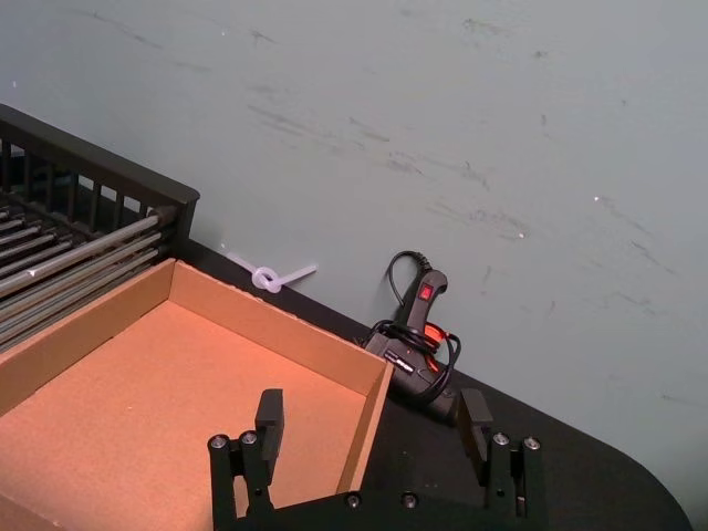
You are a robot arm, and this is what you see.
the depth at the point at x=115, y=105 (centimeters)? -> 44.5 cm
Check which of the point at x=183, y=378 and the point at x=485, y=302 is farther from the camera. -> The point at x=485, y=302
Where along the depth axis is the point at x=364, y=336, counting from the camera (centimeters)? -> 43.1 cm
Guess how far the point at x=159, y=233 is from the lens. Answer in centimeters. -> 34.3 cm
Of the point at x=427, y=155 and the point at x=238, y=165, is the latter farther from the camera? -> Yes
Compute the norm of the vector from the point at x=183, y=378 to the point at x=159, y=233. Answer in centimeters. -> 11.6 cm
